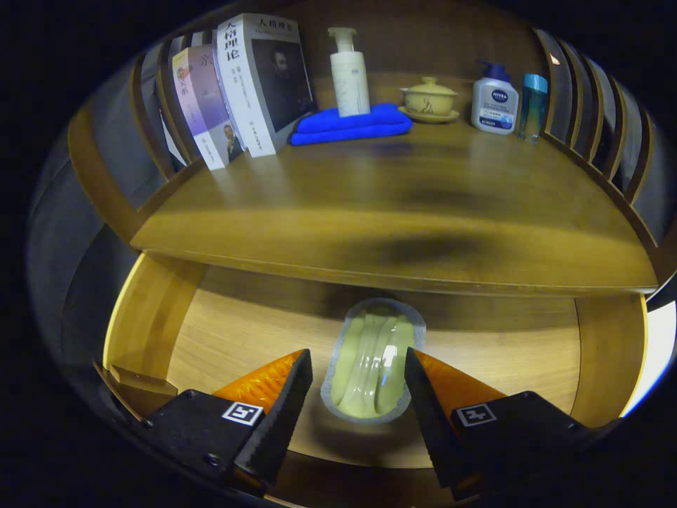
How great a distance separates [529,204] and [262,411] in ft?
0.703

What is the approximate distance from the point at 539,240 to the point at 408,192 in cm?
9.7

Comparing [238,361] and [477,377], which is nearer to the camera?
[477,377]

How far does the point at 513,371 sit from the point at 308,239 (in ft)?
0.714

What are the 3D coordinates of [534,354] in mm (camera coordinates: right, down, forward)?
(184, 110, 139)

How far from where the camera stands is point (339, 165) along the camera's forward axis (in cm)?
19.1

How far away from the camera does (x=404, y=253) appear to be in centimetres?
11.6

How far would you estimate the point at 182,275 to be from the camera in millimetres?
249

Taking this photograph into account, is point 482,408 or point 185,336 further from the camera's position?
point 185,336

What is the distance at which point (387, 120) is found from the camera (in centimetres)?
21.3

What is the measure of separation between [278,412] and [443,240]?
0.127 m

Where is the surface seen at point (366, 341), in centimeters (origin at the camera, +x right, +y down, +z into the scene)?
(2.1, 8.1, 17.4)

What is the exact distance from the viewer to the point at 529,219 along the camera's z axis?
116mm

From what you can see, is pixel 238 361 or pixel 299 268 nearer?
pixel 299 268

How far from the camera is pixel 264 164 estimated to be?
22.5cm

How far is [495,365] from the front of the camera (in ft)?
0.483

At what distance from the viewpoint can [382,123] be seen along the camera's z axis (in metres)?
0.215
